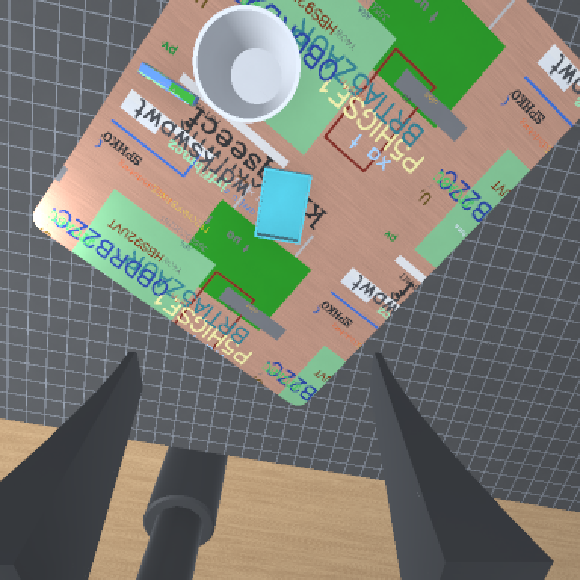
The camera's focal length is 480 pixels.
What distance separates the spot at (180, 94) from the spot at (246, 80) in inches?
2.4 inches
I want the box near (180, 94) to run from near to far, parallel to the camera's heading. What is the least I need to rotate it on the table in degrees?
58°
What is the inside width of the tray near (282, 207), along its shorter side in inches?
1.7 inches
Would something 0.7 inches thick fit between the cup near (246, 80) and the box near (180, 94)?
yes
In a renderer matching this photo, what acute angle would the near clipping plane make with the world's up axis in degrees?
70°
